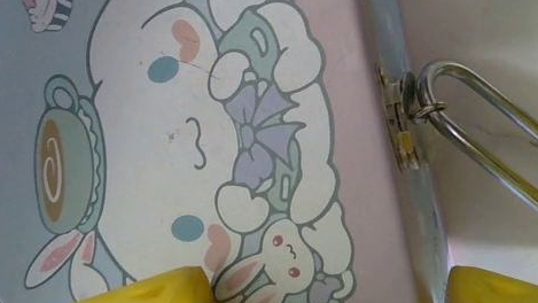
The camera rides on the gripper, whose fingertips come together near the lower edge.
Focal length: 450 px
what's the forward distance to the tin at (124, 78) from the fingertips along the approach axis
approx. 2.9 centimeters
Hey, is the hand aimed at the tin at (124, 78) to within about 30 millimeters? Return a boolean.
false
